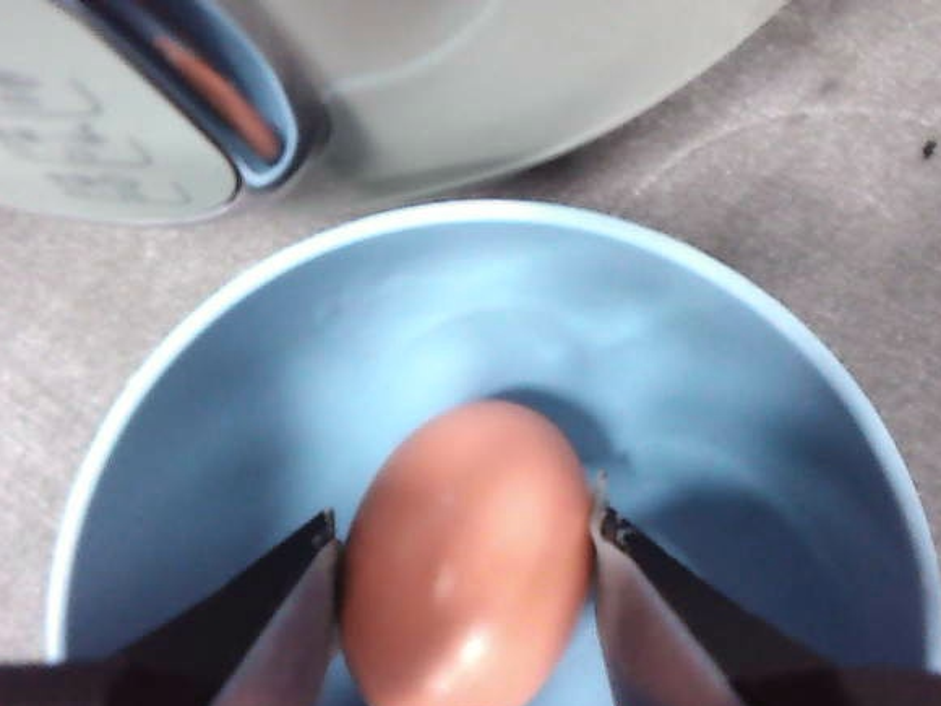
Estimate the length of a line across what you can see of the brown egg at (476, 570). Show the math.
True size ≈ 4.0 cm
Endpoints: (346, 562), (587, 578)
Size in pixels = √((587 - 346)² + (578 - 562)²) = 242 px
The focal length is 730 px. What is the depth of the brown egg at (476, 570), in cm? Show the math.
Depth = focal length · true size / size in pixels = 730 · 4.0 / 242 = 12.1 cm
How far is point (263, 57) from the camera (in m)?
0.072
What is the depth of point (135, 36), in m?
0.063
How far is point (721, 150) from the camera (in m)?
0.155
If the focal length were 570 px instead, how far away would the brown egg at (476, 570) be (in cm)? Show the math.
Depth = focal length · true size / size in pixels = 570 · 4.0 / 242 = 9.4 cm
